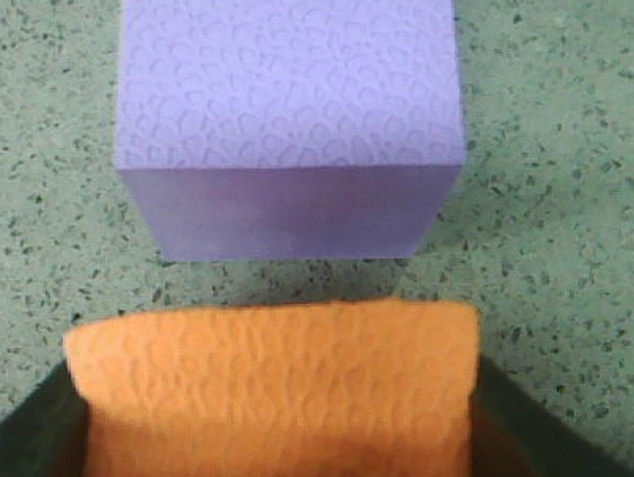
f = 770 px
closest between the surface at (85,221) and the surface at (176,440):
The surface at (176,440)
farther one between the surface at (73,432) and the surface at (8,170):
The surface at (8,170)
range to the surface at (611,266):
18.9cm
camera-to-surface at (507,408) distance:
9.7cm
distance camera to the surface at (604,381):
18.1cm
